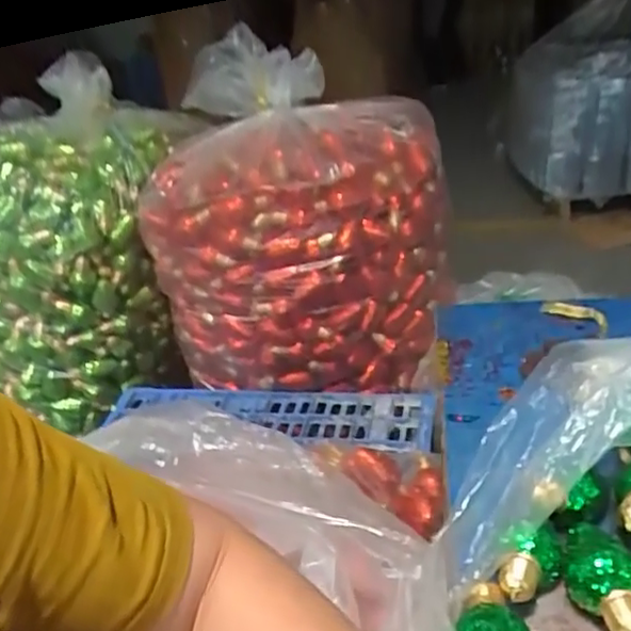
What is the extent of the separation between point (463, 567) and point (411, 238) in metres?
0.743

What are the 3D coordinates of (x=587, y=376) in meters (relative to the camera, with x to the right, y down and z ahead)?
(0.199, 0.045, 0.484)

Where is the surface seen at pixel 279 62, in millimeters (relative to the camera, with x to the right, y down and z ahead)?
(-62, -436, 1143)

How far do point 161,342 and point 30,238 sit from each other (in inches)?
14.25

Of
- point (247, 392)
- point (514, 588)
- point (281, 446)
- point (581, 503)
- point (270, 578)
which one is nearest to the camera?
point (270, 578)

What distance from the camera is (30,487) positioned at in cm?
24.1

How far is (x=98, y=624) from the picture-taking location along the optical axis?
252 mm

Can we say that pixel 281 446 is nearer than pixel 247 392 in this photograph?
Yes

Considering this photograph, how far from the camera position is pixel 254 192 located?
1061 millimetres

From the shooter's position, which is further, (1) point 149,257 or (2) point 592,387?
(1) point 149,257

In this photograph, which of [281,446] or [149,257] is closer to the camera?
[281,446]

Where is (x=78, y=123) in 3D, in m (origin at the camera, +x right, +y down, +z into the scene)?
(-0.463, -0.376, 1.295)

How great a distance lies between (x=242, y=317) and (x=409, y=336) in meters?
0.323

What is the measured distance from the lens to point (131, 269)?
1.289 m

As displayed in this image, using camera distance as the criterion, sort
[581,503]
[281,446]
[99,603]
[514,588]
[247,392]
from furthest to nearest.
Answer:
[247,392]
[281,446]
[581,503]
[514,588]
[99,603]

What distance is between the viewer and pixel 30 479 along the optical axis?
24.2cm

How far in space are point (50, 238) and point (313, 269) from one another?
19.61 inches

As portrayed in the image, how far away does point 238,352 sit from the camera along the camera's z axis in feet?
4.001

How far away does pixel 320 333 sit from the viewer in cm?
115.9

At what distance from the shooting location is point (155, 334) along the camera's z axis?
4.714 feet

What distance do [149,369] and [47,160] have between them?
1.567 ft

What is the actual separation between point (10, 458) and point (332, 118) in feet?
3.503

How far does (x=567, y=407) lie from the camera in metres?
0.491
